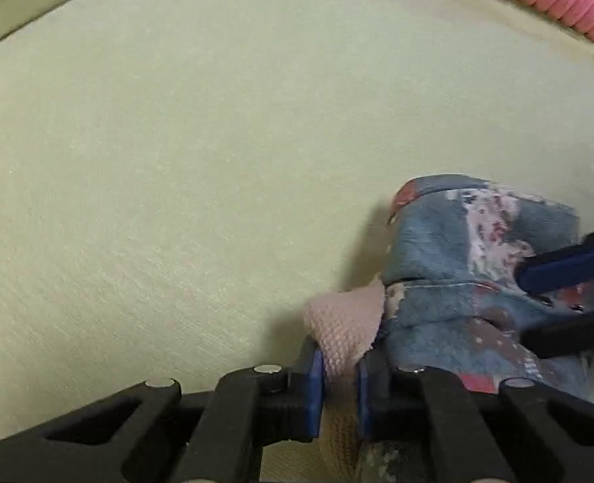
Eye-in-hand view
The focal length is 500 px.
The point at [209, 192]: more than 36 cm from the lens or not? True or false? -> false
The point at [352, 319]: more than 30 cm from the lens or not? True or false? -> false
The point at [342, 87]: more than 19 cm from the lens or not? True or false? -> true
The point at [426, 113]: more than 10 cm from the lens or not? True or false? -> true
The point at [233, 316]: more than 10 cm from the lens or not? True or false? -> true
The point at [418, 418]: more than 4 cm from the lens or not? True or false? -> true
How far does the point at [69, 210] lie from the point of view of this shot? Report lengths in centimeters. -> 23.3 cm
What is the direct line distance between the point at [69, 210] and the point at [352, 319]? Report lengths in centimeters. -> 15.6 cm
